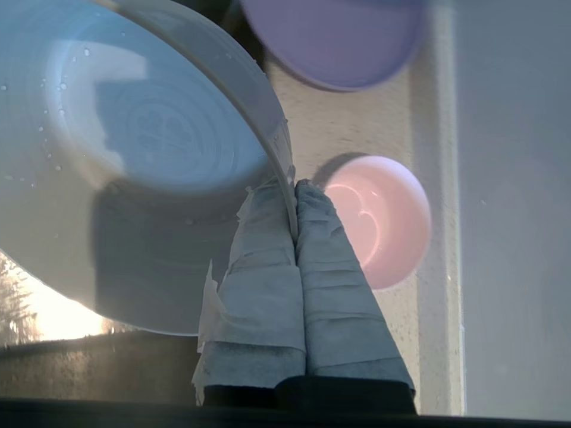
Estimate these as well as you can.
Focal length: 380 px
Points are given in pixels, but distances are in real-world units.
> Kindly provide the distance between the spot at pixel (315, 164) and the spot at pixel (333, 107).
about 6.1 centimetres
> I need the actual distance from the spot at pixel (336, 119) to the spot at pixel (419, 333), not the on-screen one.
about 23.8 centimetres
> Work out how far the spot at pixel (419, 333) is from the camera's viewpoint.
about 41.1 centimetres
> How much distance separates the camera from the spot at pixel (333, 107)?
about 39.0 centimetres
